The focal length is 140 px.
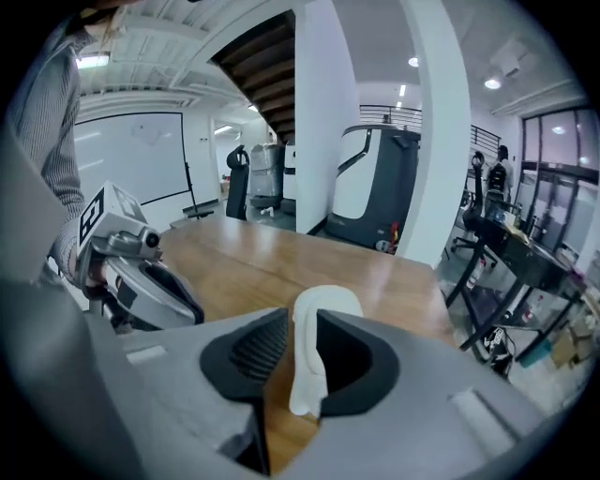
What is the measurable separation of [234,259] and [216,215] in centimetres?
50.4

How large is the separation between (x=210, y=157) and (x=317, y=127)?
2782mm

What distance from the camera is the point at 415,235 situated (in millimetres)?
638

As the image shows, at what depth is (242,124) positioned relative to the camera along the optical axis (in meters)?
2.98

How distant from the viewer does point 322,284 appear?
11.38 inches

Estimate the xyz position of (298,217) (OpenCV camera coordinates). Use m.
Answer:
(-0.021, -0.188, 1.247)

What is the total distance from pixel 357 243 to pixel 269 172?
1.68 m

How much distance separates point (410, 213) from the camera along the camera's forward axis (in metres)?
0.74

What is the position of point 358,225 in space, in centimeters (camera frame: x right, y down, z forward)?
(51.3, -12.2, 120.3)

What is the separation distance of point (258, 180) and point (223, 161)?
7.173 feet

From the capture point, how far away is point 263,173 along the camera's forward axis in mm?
2101

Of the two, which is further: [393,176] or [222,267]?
[393,176]

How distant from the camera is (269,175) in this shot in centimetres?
206.4

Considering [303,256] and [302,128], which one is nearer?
[303,256]

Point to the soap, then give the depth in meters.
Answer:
(311, 349), 0.133 meters

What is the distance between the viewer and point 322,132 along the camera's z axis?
113.5 centimetres

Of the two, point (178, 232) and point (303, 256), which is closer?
point (303, 256)

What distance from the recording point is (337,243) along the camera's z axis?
44.8 cm
